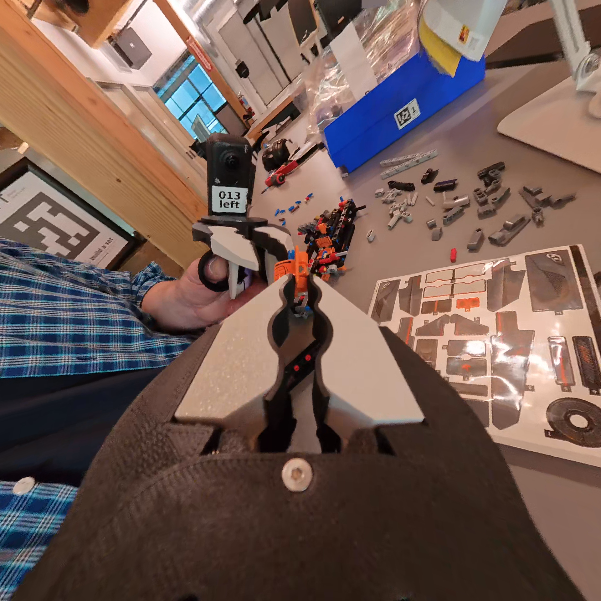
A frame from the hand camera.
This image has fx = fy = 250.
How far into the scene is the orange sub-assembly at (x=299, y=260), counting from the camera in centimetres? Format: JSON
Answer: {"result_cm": 14.9}
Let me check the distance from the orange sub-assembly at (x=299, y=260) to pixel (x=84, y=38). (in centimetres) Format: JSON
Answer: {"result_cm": 613.9}
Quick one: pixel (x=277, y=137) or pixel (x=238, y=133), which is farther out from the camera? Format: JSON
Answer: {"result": "pixel (x=238, y=133)"}
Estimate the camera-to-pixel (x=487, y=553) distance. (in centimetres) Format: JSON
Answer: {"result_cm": 4.0}
